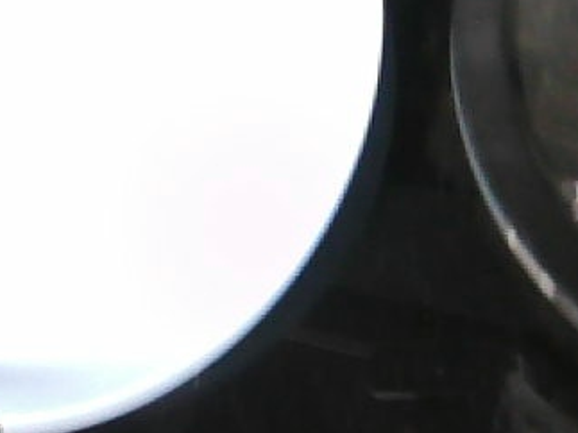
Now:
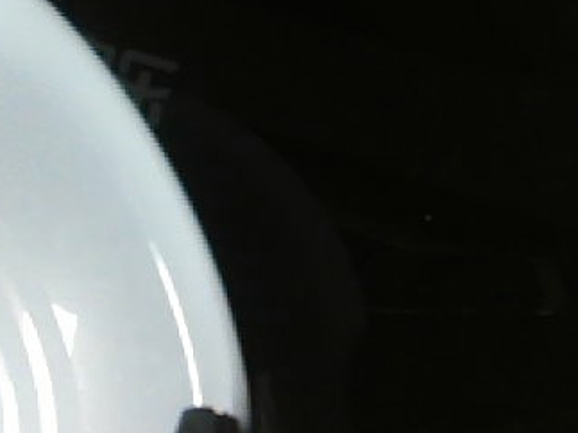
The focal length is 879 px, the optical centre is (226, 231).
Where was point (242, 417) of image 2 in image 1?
on the gripper
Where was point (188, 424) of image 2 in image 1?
on the gripper
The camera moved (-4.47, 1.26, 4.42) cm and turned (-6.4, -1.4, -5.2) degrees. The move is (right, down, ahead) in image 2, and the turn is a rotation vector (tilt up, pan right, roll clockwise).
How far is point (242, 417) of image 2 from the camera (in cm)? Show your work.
In image 1: it moves with the camera, so can't triangulate
Depth ≈ 10.6 cm
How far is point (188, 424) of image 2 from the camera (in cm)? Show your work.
In image 1: it moves with the camera, so can't triangulate
Depth ≈ 10.6 cm
